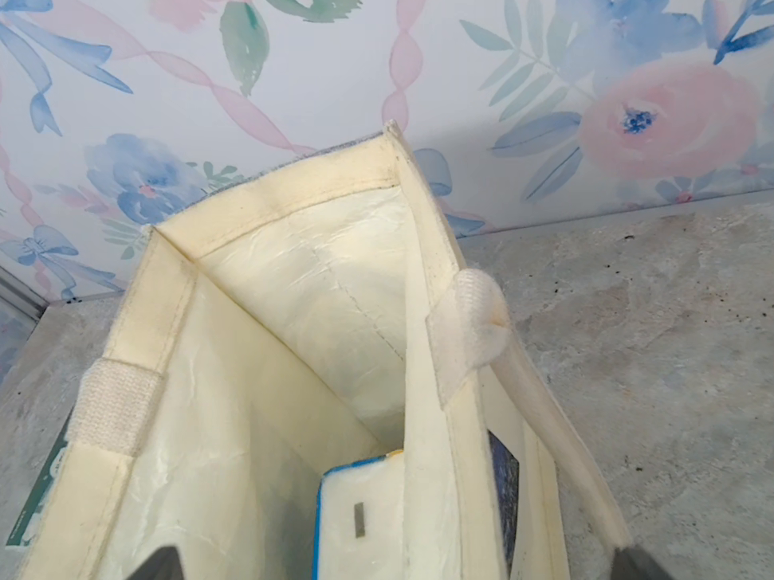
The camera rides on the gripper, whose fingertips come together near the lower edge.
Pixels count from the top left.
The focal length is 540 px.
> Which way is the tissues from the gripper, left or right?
left
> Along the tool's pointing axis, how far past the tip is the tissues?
about 6.1 inches
